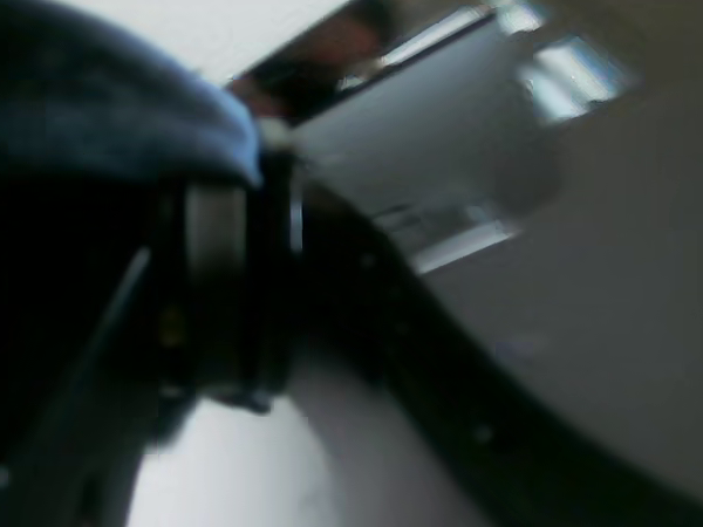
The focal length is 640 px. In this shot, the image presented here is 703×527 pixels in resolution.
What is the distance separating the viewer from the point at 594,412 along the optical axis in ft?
5.734

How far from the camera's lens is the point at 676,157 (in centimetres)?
191.8

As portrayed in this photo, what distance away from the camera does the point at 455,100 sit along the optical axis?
104.4 cm

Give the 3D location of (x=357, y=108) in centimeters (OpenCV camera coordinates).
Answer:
(0.7, -24.1, 99.5)

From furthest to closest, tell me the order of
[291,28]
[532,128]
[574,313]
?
[574,313] → [532,128] → [291,28]

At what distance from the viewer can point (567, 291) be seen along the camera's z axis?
188.6cm

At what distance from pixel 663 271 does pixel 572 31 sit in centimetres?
85.3

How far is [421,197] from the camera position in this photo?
47.35 inches

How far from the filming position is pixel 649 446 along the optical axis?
1.675 m

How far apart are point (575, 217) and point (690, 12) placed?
2.421 ft

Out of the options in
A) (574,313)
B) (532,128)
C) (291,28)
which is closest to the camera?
(291,28)

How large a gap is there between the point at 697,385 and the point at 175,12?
1.528 metres

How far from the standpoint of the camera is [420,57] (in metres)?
0.968

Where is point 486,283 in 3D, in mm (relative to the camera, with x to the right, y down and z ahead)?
(378, 54, 1979)

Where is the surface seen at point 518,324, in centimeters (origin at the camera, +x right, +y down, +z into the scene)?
(44.3, 16.3, 190.2)

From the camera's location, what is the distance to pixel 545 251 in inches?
76.74

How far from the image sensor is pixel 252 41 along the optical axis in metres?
0.699

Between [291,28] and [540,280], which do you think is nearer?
[291,28]

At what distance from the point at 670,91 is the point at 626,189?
332mm

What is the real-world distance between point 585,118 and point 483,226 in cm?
96.9

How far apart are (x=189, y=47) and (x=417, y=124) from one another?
474 mm

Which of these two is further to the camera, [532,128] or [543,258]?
[543,258]
